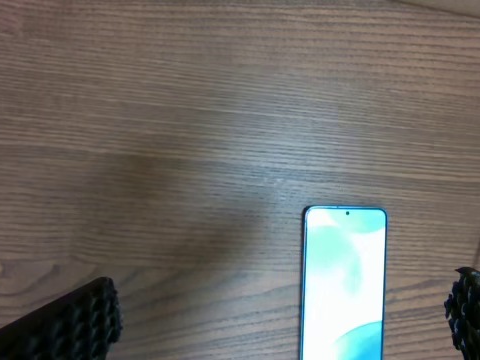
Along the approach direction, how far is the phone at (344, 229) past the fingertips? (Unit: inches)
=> Roughly 6.4 inches.
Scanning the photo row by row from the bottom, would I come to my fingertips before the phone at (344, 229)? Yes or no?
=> Yes.
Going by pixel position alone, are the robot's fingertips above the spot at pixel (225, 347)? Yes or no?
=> Yes.
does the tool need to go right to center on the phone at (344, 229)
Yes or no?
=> Yes.
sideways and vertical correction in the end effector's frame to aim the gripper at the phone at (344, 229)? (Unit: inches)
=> 2.4 inches right, 3.5 inches down.
